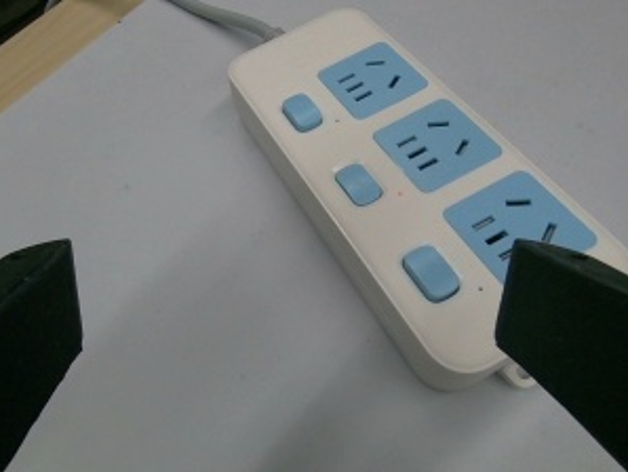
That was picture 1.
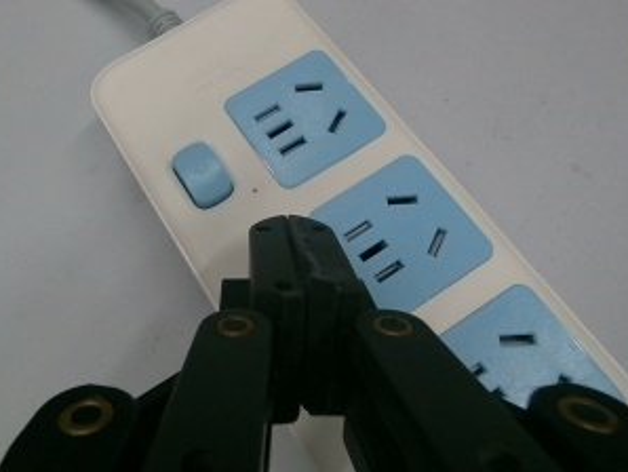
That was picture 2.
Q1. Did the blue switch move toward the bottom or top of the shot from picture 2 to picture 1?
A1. Bottom.

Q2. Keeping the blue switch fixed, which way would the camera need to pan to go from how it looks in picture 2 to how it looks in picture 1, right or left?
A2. Left.

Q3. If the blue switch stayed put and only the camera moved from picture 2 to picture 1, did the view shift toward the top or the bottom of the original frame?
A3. The top.

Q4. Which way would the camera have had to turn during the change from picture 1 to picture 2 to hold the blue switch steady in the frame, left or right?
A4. Left.

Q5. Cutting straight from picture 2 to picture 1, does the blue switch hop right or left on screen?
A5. Right.

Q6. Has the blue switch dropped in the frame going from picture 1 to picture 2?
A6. No.

